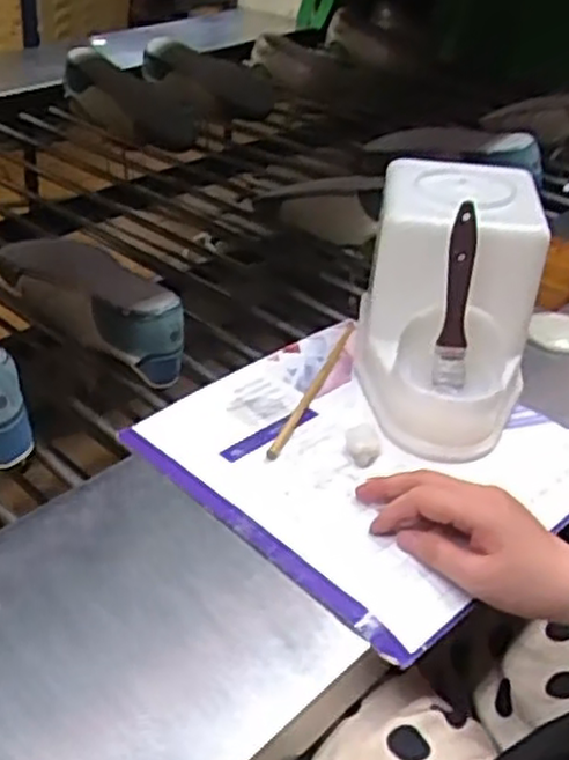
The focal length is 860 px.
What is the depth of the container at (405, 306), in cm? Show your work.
Edge pixels: (479, 164), (423, 458)
Real size ≈ 25.9 cm
Size in the image = √((479 − 423)² + (458 − 164)²) = 299 px
Distance from the camera = focal length × real size / size in the image = 860 × 25.9 / 299 = 74.5 cm
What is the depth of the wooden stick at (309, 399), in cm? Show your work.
Edge pixels: (354, 325), (268, 460)
Real size ≈ 14.4 cm
Size in the image = √((354 − 268)² + (460 − 325)²) = 160 px
Distance from the camera = focal length × real size / size in the image = 860 × 14.4 / 160 = 77.4 cm
